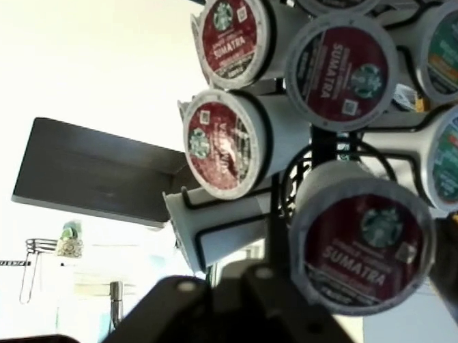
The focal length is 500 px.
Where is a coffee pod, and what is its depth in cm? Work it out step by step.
Position in the image: (353, 246)
Endpoints: (292, 216), (426, 275)
Size in the image = √((426 - 292)² + (275 - 216)²) = 146 px
Physical size ≈ 4.7 cm
Depth = focal length × physical size / size in the image = 500 × 4.7 / 146 = 16.1 cm
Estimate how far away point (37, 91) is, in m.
0.746
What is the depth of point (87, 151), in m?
0.947
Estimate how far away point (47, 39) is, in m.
0.624
